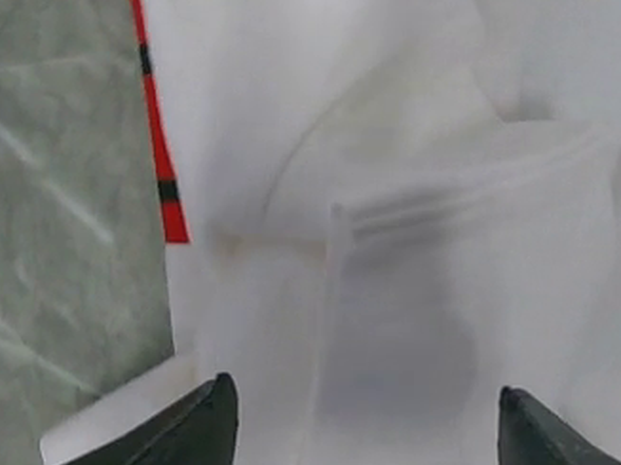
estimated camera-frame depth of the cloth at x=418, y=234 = 6.4in
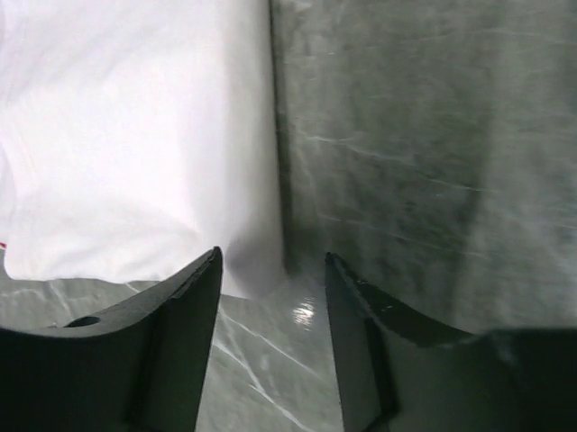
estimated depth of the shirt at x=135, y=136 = 7.0in
